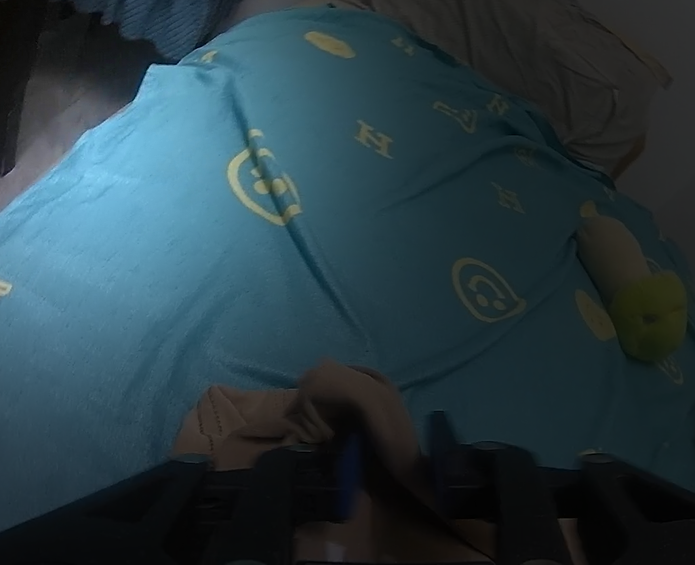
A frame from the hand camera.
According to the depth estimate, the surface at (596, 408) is 378 millimetres from the camera.
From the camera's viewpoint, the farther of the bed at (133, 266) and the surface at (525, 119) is the surface at (525, 119).
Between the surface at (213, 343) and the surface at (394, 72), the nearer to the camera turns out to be the surface at (213, 343).
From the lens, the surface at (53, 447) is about 161 millimetres away.
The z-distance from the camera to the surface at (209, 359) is 225 millimetres.
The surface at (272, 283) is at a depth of 278 millimetres.
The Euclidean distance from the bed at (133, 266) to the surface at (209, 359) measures 64 millimetres.
